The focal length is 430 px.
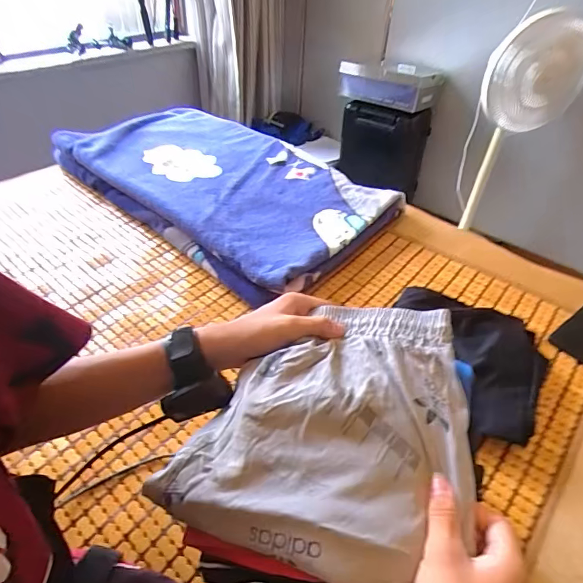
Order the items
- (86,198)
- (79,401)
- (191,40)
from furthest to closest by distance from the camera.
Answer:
(191,40) > (86,198) > (79,401)

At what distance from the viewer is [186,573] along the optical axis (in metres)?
0.526

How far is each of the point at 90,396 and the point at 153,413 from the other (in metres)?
0.245

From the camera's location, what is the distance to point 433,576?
0.933 ft

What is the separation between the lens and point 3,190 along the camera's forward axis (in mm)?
1166

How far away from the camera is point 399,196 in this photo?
1.024 meters

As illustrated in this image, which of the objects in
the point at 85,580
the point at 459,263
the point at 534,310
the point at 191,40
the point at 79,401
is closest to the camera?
the point at 85,580

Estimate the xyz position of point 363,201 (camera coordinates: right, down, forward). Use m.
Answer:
(0.176, -0.219, 1.035)

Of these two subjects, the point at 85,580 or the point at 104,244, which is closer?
the point at 85,580

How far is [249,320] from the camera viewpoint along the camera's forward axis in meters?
0.460

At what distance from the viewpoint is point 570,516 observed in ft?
1.873

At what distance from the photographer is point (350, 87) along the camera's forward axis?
71.14 inches

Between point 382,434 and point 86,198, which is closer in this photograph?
point 382,434

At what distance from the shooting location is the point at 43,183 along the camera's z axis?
3.899 ft

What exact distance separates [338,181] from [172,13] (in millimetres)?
1665

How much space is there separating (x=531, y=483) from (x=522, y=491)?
20mm

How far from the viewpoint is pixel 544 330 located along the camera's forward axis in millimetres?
808

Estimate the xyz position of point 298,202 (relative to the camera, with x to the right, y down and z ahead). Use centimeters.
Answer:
(1.8, -22.1, 105.3)

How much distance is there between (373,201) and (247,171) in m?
0.358

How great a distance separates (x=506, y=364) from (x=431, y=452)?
16.53 inches

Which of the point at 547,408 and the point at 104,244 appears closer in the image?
the point at 547,408

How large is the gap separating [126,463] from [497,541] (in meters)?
0.502

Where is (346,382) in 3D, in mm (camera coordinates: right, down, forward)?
(52, 85, 399)
